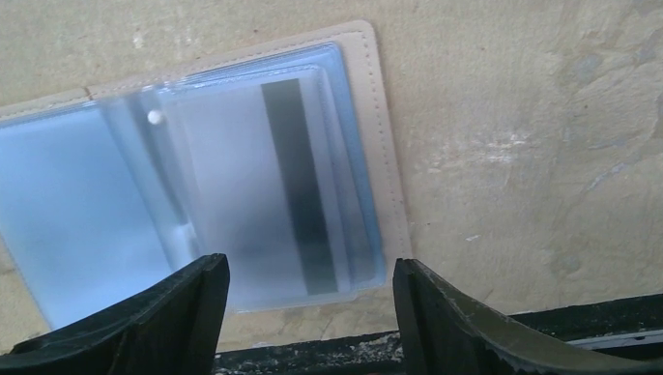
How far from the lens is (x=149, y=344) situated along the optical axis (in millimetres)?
83

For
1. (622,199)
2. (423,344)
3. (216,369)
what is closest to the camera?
(423,344)

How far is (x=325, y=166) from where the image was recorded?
151 millimetres

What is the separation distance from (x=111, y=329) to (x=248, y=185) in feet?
0.263

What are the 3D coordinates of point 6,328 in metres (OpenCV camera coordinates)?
(-0.150, 0.065, 0.188)

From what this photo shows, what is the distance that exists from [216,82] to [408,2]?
0.228 ft

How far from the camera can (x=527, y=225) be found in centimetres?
16.9

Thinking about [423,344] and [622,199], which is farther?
[622,199]

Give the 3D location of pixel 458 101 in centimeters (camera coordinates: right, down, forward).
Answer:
(4.6, -3.1, 15.1)

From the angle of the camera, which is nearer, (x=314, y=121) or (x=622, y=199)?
(x=314, y=121)

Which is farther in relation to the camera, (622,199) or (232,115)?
(622,199)

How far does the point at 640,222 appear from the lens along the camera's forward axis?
16.9cm

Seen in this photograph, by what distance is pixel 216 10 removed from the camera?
14.0cm

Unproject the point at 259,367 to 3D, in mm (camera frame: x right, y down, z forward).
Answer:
(-35, 88, 200)

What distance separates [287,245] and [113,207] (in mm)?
68

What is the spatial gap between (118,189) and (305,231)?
7.2 cm

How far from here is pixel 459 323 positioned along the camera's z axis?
0.278ft

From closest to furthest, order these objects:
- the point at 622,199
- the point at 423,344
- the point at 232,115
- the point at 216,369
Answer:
the point at 423,344 → the point at 232,115 → the point at 622,199 → the point at 216,369

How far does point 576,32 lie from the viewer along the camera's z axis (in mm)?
143

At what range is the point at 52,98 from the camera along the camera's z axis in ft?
0.486

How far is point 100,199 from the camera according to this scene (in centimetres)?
15.6

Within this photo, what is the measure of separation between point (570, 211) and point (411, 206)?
0.214 feet

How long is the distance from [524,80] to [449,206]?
5.3cm
